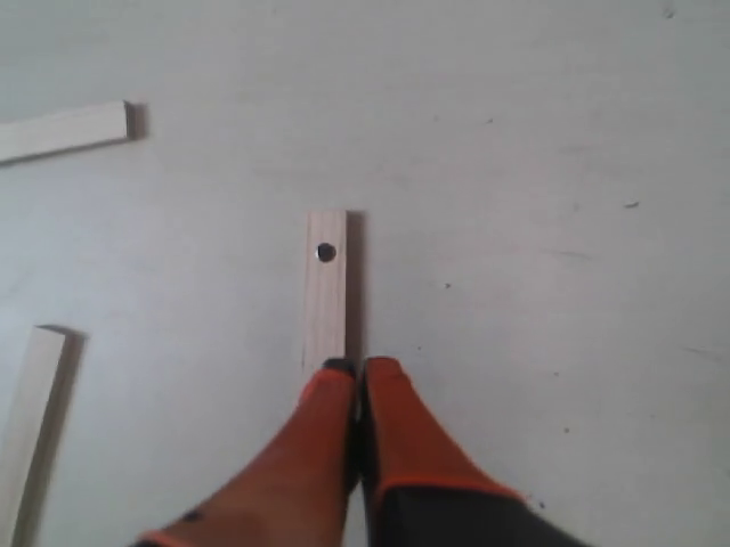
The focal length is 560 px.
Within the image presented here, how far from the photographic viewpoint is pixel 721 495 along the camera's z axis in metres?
0.200

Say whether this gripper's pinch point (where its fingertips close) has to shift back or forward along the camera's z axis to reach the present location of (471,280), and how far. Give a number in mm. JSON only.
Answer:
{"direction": "forward", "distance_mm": 102}

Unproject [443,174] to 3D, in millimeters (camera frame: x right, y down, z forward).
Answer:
(32, -31, 229)

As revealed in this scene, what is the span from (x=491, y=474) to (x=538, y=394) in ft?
0.116

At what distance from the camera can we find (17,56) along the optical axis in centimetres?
27.3

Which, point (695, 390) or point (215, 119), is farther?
point (215, 119)

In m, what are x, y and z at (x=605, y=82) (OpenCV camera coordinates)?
(0.095, -0.066, 0.222)

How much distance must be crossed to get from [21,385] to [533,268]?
227mm

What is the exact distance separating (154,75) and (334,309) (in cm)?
13.6

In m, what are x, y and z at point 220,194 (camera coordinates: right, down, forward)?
(-0.062, -0.024, 0.246)

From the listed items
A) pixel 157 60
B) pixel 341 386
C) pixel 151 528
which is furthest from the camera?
pixel 157 60

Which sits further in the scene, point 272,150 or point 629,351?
point 272,150

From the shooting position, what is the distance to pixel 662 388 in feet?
0.677

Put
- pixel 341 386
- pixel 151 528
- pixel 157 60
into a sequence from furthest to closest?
pixel 157 60, pixel 151 528, pixel 341 386

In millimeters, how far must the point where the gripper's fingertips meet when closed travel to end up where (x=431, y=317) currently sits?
107

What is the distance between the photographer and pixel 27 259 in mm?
259

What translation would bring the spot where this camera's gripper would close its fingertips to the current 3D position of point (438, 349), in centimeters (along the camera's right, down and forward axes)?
(3.0, 0.7, 10.2)

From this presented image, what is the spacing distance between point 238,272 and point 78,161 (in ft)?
0.310

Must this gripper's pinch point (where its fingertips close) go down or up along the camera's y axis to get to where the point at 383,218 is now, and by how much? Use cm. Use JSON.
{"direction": "up", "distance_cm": 4.5}

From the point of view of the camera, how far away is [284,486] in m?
0.071

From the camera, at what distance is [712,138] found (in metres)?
0.212

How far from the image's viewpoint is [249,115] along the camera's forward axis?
24.8 centimetres

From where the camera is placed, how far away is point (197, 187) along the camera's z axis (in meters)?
0.248

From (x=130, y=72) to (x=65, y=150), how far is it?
47 mm

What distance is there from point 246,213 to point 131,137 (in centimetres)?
6.6

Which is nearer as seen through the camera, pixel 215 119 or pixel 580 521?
pixel 580 521

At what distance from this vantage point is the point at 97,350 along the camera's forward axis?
0.248 metres
